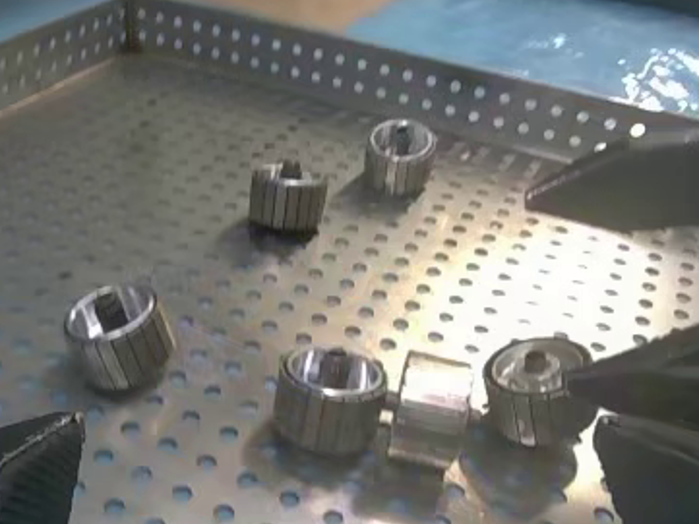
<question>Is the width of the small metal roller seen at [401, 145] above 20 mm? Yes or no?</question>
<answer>yes</answer>
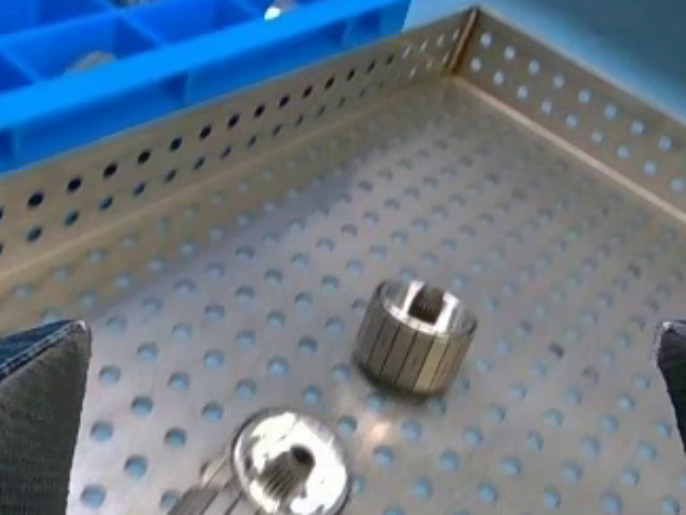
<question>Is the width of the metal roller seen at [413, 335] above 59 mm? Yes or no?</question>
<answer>no</answer>
